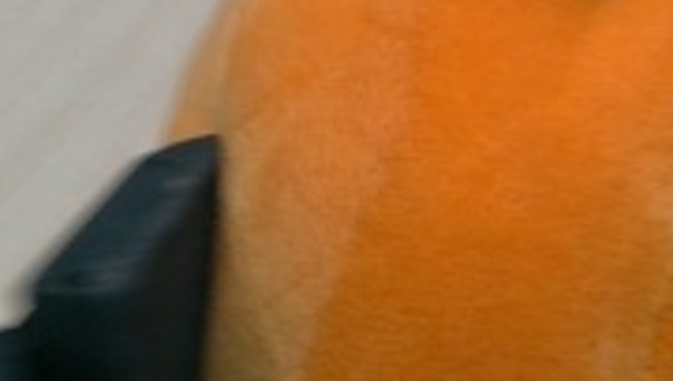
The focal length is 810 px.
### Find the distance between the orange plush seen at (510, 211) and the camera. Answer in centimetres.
The depth is 7.6 centimetres.

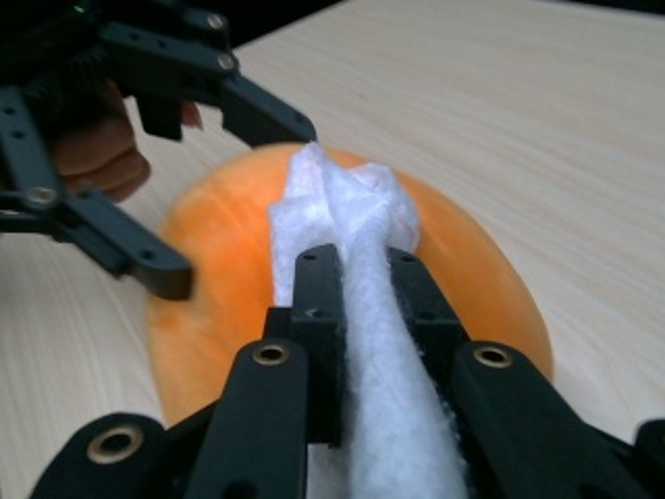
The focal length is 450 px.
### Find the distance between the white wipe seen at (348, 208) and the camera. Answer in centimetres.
The depth is 11.2 centimetres.

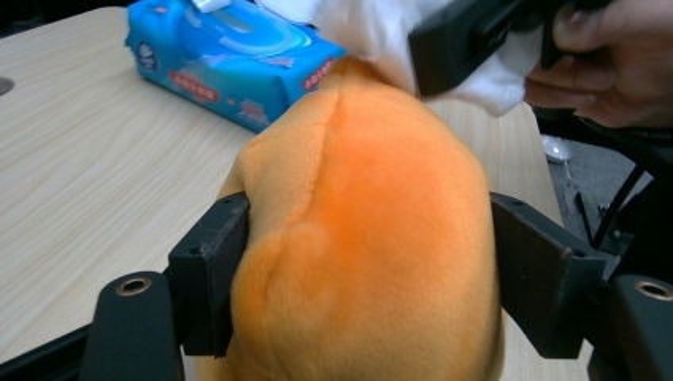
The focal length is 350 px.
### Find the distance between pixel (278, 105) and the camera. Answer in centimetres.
The depth is 27.2 centimetres.

